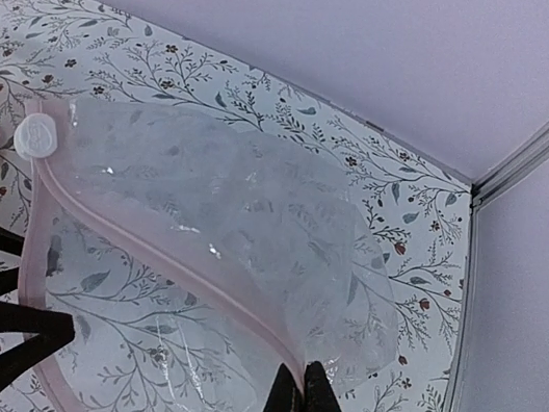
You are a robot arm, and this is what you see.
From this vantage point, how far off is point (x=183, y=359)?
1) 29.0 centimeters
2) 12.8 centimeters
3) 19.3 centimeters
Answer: 1)
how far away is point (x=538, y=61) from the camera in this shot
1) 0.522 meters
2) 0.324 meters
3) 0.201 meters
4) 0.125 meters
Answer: 2)
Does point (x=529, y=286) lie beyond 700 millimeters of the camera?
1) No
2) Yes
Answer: 1)
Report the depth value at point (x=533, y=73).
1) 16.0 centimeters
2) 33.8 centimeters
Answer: 2)
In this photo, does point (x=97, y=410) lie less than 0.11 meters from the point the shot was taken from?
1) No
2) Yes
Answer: 1)
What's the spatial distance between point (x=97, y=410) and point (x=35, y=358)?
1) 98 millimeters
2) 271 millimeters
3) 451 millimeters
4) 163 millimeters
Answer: 4)
